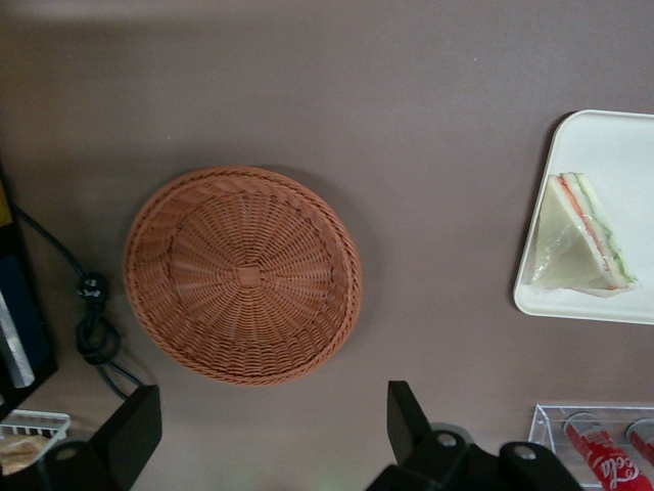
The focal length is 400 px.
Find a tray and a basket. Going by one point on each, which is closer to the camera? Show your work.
Tray: at (607, 145), depth ≈ 46.9 cm
Basket: at (243, 265), depth ≈ 52.4 cm
Depths: 46.9 < 52.4
Closer: tray
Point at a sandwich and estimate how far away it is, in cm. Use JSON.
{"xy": [579, 258], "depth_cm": 44.2}
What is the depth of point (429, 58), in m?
0.444
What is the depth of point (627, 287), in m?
0.396
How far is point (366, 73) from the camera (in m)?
0.450
